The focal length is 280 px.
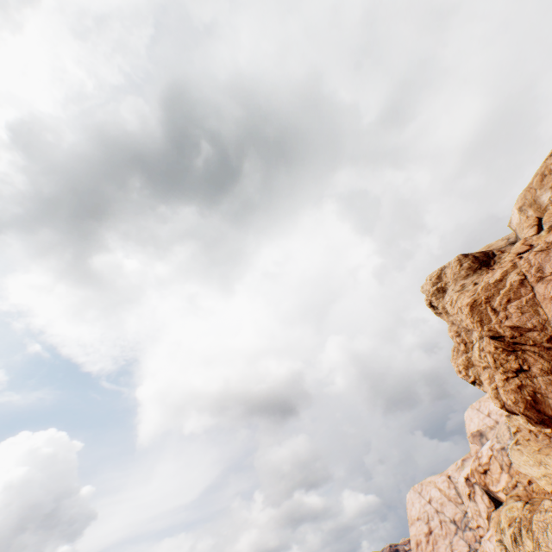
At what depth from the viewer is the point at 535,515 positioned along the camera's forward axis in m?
57.5

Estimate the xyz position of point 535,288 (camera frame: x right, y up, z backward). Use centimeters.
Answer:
(1925, -93, -2050)

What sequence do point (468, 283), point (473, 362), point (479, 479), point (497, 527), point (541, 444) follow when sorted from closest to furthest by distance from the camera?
point (473, 362) → point (468, 283) → point (541, 444) → point (497, 527) → point (479, 479)

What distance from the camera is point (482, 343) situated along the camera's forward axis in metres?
25.4

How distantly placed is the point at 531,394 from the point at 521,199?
2056 cm

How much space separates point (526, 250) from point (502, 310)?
8067 millimetres

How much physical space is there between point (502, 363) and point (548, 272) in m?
7.83

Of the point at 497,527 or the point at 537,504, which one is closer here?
the point at 537,504

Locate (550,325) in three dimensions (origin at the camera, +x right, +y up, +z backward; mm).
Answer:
(19082, -3445, -19172)

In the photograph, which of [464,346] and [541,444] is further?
[541,444]

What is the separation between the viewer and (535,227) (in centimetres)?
2748

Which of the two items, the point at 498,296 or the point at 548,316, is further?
the point at 498,296

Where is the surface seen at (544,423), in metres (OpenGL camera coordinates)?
(20.46, -11.26, -21.02)

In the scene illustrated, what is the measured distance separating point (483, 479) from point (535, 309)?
89.8 m

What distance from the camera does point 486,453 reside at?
79.8m

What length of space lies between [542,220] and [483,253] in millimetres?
6754

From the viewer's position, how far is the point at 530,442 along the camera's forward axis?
59531 millimetres

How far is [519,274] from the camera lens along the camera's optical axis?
858 inches

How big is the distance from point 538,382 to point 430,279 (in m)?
19.0

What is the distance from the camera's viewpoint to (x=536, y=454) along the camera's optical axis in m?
58.7

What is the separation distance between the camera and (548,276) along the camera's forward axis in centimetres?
1998

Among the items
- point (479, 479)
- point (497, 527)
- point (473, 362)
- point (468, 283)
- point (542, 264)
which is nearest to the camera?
point (542, 264)

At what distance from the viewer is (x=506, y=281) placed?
73.3 ft
